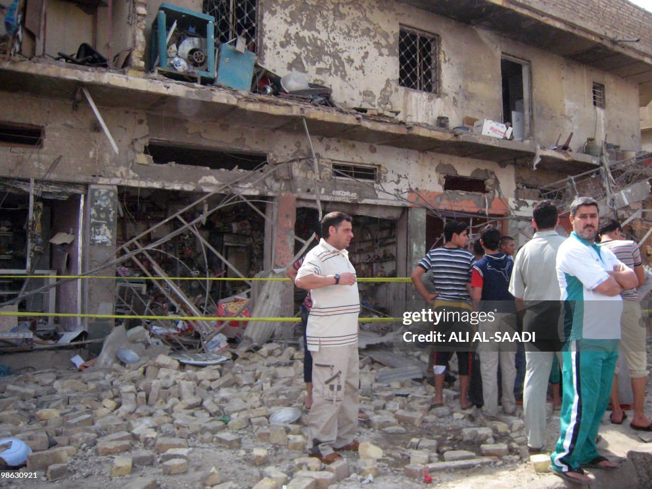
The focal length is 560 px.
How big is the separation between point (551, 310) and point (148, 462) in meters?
3.07

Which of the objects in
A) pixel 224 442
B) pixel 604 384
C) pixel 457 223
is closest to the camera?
pixel 604 384

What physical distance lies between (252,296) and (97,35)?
15.4 feet

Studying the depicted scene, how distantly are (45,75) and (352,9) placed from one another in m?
5.81

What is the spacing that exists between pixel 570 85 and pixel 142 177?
10.5 m

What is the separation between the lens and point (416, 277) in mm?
5385

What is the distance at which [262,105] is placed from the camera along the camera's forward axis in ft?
28.8

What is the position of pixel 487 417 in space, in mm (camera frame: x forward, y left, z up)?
(5016, -1447, -1547)

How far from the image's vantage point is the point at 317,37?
33.6 feet

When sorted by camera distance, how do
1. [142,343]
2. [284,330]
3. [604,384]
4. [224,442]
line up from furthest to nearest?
[284,330], [142,343], [224,442], [604,384]

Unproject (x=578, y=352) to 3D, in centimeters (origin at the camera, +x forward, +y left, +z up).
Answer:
(340, -153, -66)

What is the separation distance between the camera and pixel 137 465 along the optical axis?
12.6 feet

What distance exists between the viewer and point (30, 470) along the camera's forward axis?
3749 mm

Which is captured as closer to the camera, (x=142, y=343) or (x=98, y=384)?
(x=98, y=384)

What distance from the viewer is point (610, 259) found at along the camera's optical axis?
3.63 m

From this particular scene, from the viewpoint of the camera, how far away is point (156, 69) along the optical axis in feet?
27.1

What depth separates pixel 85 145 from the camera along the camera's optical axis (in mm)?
8282

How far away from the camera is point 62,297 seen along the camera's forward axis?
8.81m

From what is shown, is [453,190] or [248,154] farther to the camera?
[453,190]

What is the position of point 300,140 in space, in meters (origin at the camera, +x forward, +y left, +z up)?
(9.96, 0.45, 1.84)

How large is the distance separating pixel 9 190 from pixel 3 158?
1.47ft

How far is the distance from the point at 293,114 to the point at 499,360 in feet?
17.7
